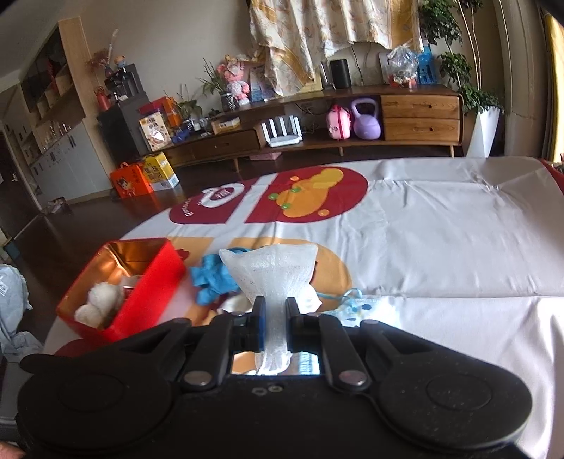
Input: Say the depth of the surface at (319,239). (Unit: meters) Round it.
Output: 0.39 m, roughly.
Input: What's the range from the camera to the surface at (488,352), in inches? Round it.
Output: Roughly 7 in from the viewpoint.
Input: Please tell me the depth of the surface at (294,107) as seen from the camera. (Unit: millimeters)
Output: About 1769 mm from the camera.
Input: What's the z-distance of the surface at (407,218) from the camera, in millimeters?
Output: Estimated at 377 mm.
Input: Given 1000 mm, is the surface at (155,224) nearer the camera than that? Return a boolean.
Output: True
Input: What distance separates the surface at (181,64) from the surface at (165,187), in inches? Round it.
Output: Straight line: 44 in.
